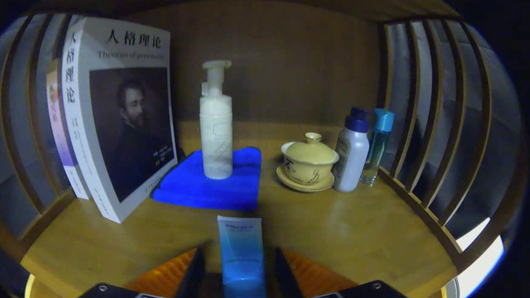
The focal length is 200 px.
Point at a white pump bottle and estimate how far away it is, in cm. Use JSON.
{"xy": [215, 101], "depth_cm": 22.2}
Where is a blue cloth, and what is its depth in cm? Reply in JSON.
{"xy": [186, 189], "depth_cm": 24.1}
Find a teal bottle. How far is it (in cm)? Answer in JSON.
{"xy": [384, 116], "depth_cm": 22.2}
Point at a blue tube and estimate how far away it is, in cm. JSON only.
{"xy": [245, 276], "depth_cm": 11.6}
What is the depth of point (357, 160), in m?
0.232
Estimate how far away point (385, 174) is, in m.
0.288
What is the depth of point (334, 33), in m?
0.239
